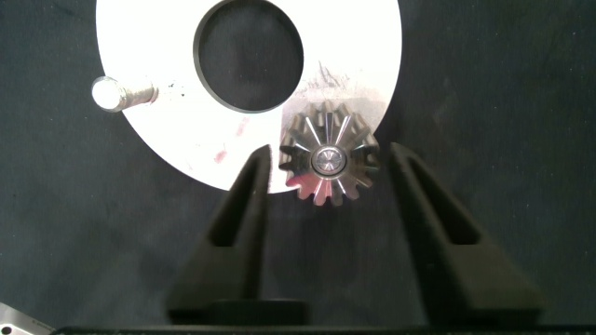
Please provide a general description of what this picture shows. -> The dark fingers of a gripper are positioned on either side of a small metal gear, beside a pale disc that has a round hole and a short metal peg.
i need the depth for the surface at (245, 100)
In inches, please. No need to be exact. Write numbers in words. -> six inches
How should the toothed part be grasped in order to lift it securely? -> By opposite sides of its rim
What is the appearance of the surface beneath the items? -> The surface is dark, nearly black, and appears plain.
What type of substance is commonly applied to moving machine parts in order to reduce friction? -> A lubricant, such as oil or grease
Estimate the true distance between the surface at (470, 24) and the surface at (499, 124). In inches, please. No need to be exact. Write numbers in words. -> two inches
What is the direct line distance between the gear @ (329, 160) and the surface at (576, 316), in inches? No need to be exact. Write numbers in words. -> eight inches
